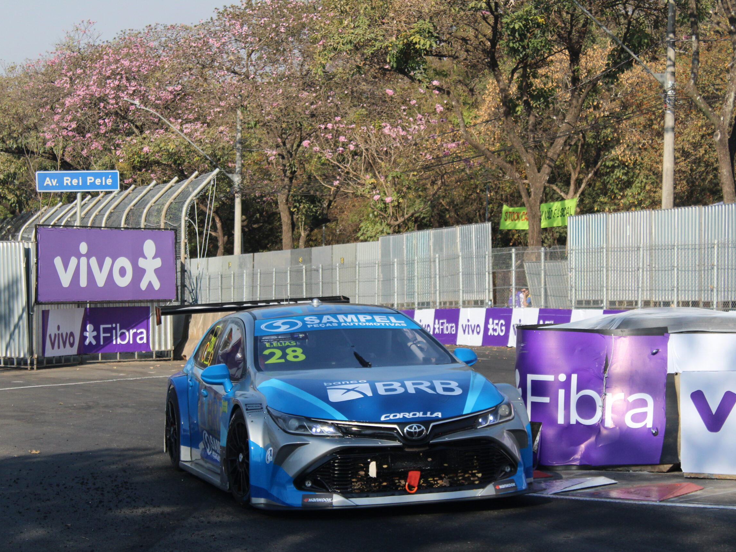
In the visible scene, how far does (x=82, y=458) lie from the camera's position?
8932mm

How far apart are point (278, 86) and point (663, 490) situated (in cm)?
3405

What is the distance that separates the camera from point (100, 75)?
46.3m

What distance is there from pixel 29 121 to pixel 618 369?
46971 millimetres

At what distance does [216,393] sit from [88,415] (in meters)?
5.85

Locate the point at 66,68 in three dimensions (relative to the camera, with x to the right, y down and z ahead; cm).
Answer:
(-1529, -1051, 4775)

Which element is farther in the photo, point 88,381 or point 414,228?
point 414,228

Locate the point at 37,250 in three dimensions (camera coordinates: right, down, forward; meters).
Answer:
(-7.44, -0.58, 21.20)

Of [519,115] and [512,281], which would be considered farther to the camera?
[519,115]

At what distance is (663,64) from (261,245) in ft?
100

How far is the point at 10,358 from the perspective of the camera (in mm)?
21905

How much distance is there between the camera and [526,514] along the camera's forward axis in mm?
6115

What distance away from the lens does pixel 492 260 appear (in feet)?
82.3

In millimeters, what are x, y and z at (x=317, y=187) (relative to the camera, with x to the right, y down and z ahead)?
(-2493, -4366, 46432)

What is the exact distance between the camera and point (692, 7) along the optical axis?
25.4 metres

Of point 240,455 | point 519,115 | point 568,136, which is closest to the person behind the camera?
point 240,455

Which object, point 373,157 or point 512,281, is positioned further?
point 373,157

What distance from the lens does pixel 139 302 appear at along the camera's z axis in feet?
75.6

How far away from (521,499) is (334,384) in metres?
1.58

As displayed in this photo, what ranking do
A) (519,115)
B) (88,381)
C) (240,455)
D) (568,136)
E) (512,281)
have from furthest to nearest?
(519,115)
(568,136)
(512,281)
(88,381)
(240,455)

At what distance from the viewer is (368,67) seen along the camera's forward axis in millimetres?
30250

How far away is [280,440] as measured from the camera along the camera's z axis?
593 centimetres

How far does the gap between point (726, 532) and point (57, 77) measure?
47497 millimetres
